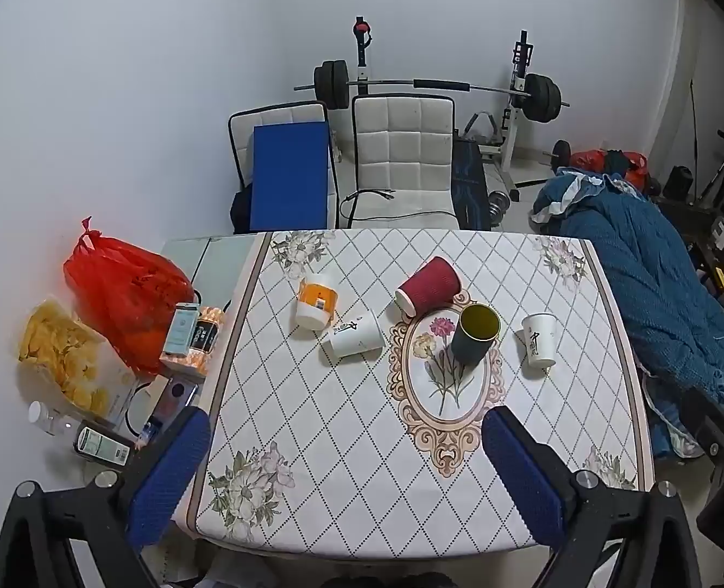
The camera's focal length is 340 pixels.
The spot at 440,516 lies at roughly 43.3 cm from the camera.
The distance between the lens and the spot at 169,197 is 85.5 cm.
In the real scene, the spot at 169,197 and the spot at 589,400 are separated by 119.3 cm, point to point.
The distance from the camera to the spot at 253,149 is 118.9 cm.
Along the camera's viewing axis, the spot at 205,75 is 92.1 cm out.
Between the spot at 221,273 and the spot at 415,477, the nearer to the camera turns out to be the spot at 415,477.
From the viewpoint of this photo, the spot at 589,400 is 52.5 cm away.
